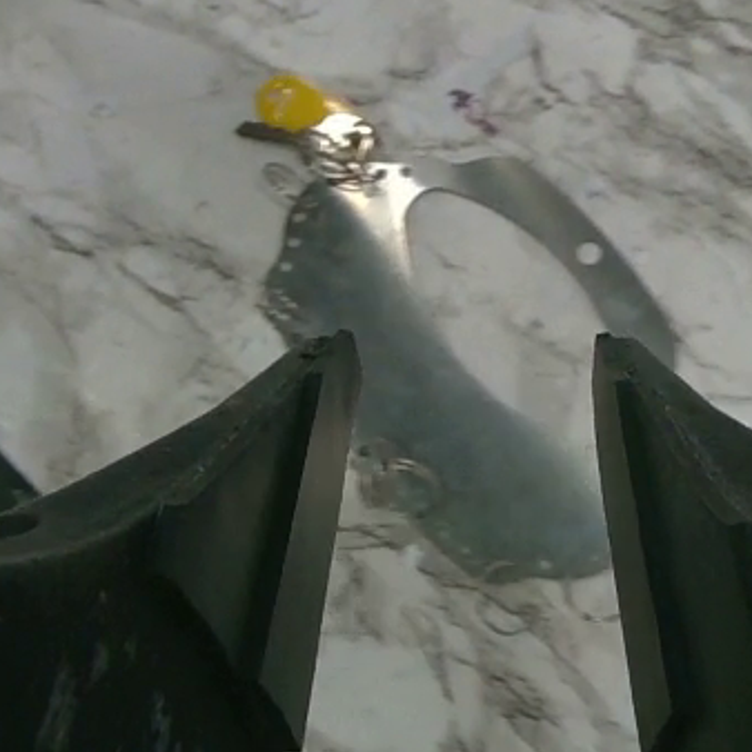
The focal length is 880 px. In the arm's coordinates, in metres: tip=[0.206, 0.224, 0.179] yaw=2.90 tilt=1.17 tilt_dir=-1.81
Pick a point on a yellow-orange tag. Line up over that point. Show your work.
Yellow-orange tag: pixel (290, 105)
Going straight down, the gripper lands at: (501, 440)
Offset right in the picture ≈ -0.080 m
Offset up in the picture ≈ 0.128 m
Picture right, in the arm's axes = (cos(yaw), sin(yaw)) = (cos(2.90), sin(2.90)) = (-0.971, 0.239)
Picture up, in the arm's axes = (-sin(yaw), cos(yaw)) = (-0.239, -0.971)
Move = offset right × picture right + offset up × picture up = -0.080 × (-0.971, 0.239) + 0.128 × (-0.239, -0.971) = (0.047, -0.143) m
Target = tip + move = (0.206, 0.224) + (0.047, -0.143) = (0.253, 0.081) m
Length of the move = √(0.047² + (-0.143)²) = 0.151 m
Lined up to begin with (within 0.02 m)? 0.151 ≥ 0.02, so no
